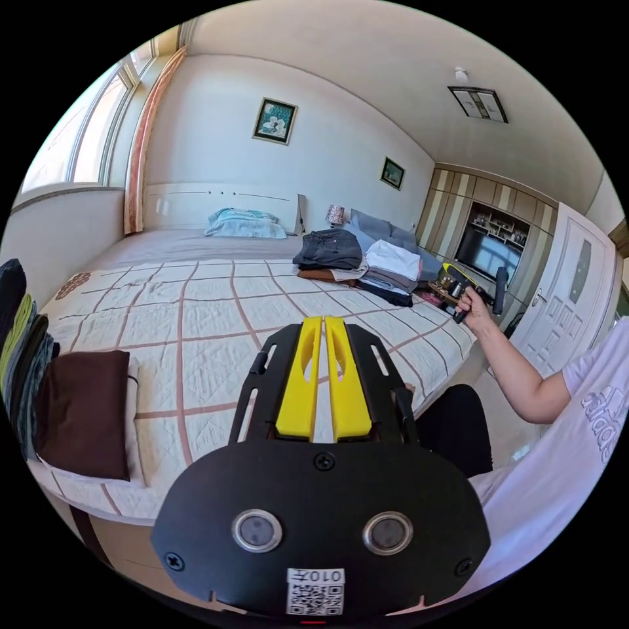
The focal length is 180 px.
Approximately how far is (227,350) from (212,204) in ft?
7.23

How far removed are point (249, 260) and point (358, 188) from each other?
2.62 meters

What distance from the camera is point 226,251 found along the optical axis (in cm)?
114.5

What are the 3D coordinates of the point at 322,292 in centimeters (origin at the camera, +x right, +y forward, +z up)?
(2.1, 85.7, 13.2)

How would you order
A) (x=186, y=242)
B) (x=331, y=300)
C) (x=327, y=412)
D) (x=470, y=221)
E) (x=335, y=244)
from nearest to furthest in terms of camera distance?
1. (x=327, y=412)
2. (x=331, y=300)
3. (x=335, y=244)
4. (x=186, y=242)
5. (x=470, y=221)

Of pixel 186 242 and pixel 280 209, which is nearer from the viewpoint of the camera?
pixel 186 242

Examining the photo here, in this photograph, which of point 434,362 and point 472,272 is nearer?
point 434,362

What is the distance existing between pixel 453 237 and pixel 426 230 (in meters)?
0.68

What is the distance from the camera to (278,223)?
2233 millimetres

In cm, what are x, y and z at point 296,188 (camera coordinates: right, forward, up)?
(-29.5, 217.9, 184.8)

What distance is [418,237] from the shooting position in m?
3.70

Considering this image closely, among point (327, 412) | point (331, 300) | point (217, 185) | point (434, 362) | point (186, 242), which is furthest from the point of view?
point (217, 185)

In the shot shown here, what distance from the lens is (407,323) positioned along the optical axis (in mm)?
769

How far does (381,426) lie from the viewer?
61 mm

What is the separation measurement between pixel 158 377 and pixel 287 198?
2.58 m

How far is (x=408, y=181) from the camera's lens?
2845mm

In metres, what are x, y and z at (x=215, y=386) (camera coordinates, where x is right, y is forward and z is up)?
(-0.212, 0.332, -0.135)

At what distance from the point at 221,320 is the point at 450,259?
14.122ft

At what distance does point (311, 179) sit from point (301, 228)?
75.5 centimetres

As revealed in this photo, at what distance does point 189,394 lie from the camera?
0.30m

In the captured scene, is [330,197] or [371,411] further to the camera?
[330,197]

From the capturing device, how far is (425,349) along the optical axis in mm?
623

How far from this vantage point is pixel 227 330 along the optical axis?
0.49 m
